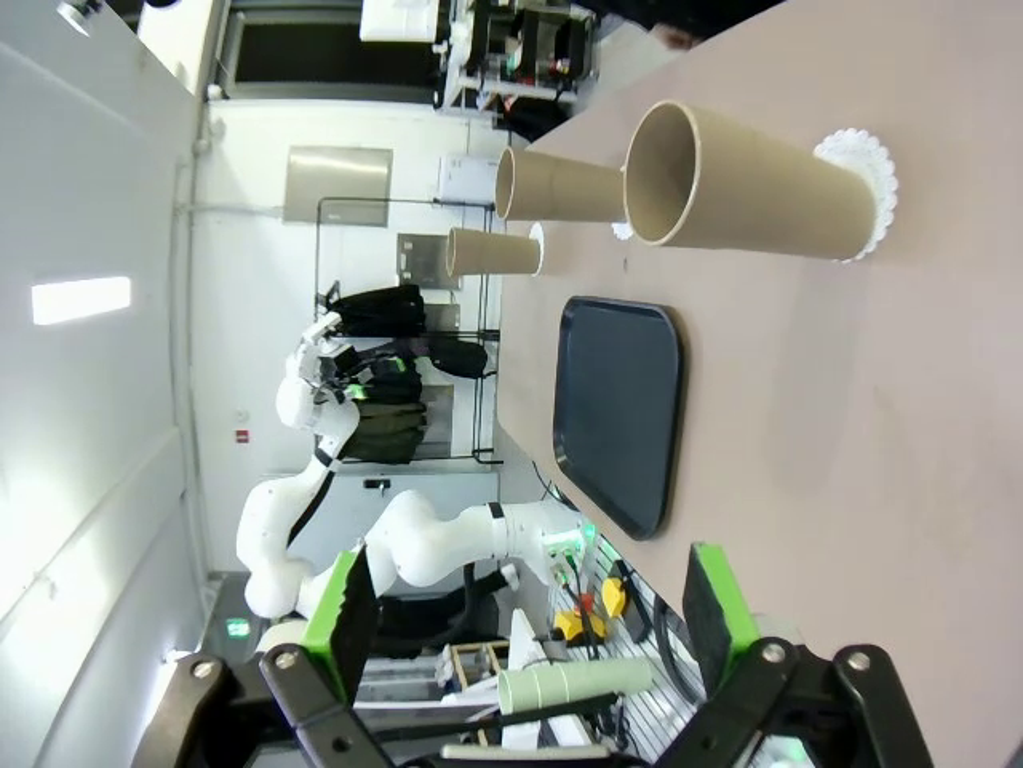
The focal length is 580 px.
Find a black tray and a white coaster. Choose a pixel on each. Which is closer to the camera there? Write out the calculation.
Black tray: at (619, 384), depth ≈ 71.0 cm
White coaster: at (854, 151), depth ≈ 33.0 cm
Depths: 33.0 < 71.0
Closer: white coaster
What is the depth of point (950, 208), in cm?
26.0
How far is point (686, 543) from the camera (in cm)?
55.8
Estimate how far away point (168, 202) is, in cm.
327.1
